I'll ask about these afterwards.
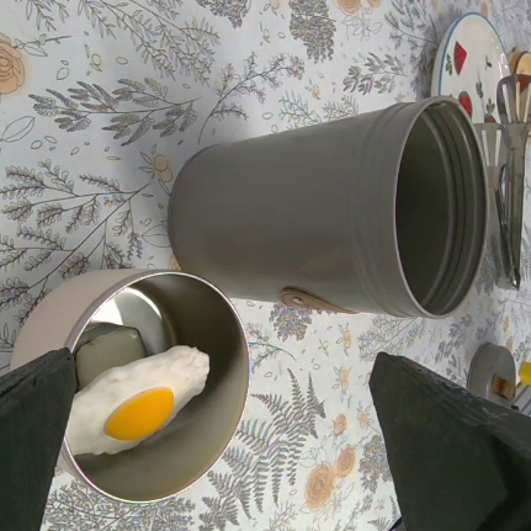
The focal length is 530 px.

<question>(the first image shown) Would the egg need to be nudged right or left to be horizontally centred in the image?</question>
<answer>Right</answer>
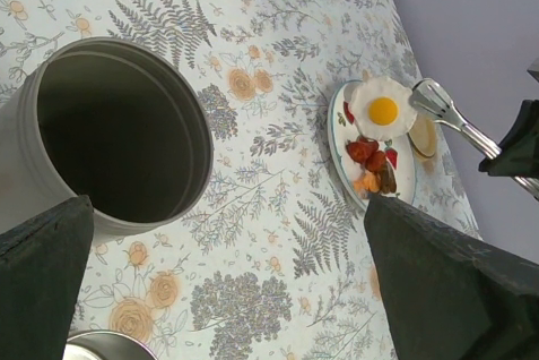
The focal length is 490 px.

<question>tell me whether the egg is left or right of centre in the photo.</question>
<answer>Right</answer>
